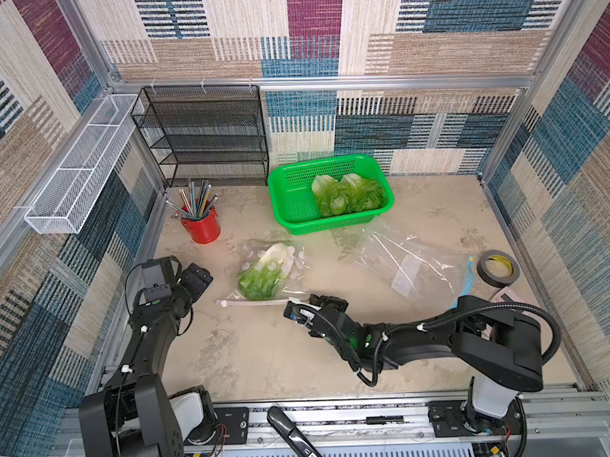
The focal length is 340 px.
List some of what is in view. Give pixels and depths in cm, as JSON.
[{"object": "chinese cabbage right in bag", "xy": [362, 194], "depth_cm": 104.5}, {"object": "chinese cabbage left in bag", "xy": [330, 197], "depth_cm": 103.4}, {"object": "green plastic basket", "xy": [331, 193], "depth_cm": 103.8}, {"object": "black tape roll", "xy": [497, 282], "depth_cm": 95.0}, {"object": "coloured pencils bundle", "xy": [190, 206], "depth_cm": 102.0}, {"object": "red pencil cup", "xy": [202, 230], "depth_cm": 107.5}]
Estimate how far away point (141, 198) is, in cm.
114.0
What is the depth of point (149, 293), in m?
0.668
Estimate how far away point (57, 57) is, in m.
0.766
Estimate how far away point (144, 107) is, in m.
0.940
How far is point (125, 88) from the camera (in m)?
0.940
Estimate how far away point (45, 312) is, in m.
0.723
